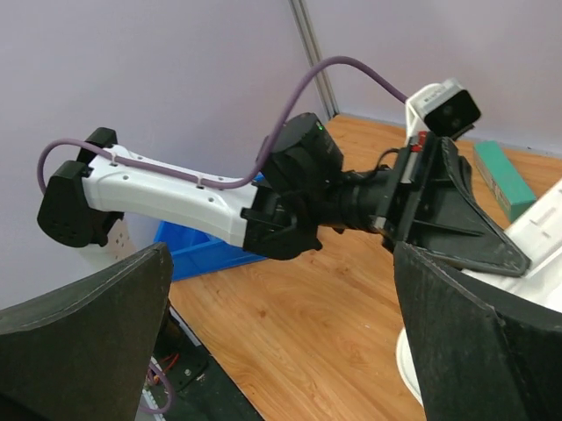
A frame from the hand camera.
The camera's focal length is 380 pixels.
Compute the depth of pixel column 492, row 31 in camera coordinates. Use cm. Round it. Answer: about 68 centimeters
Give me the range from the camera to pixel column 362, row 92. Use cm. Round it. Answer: about 103 centimeters
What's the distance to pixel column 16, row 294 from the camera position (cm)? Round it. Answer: about 81 centimeters
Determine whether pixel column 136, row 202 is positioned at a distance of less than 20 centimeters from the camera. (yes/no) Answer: no
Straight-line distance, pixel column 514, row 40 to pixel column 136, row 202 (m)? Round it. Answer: about 0.69 meters
